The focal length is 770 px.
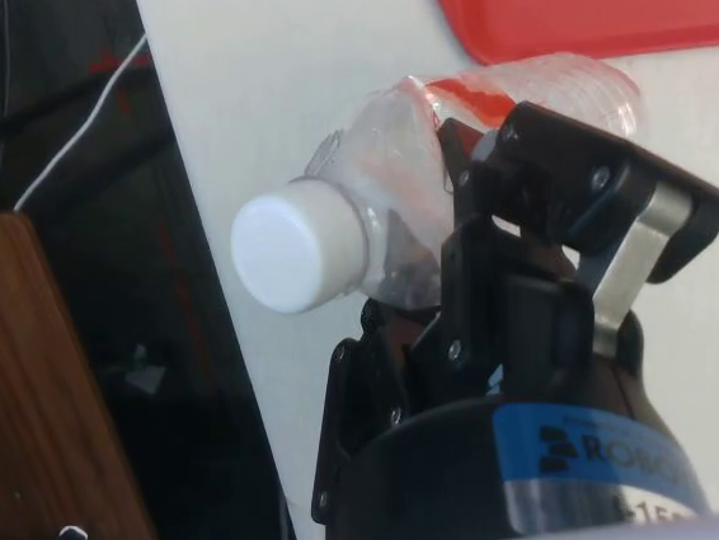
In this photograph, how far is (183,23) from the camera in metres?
0.546

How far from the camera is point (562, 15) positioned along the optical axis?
47.7cm

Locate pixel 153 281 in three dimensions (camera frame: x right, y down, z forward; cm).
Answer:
(-45.8, 2.6, 171.6)

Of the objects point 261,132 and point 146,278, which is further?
point 146,278

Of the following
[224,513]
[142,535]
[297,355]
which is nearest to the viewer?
[297,355]

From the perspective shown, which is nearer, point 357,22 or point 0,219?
point 357,22

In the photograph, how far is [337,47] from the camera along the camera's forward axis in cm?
52.5

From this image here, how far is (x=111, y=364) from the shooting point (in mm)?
1850

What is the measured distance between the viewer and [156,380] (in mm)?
1840

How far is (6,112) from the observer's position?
1.303 metres

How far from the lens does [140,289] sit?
1.732 m

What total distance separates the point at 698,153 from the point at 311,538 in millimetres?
508

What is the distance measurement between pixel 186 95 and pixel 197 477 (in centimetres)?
146.0

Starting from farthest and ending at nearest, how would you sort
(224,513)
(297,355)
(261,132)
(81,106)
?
(224,513)
(81,106)
(297,355)
(261,132)

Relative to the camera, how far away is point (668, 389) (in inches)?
22.90

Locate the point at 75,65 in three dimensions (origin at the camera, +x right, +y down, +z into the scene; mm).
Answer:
(-527, -379, 1455)

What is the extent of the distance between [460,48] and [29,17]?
3.880ft

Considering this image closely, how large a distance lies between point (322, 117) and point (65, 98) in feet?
3.034

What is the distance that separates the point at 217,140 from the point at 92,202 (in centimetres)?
109.1

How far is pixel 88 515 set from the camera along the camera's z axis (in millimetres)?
914

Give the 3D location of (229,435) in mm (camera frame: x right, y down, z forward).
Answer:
(-315, 399, 1854)

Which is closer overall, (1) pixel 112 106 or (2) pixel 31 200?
(1) pixel 112 106
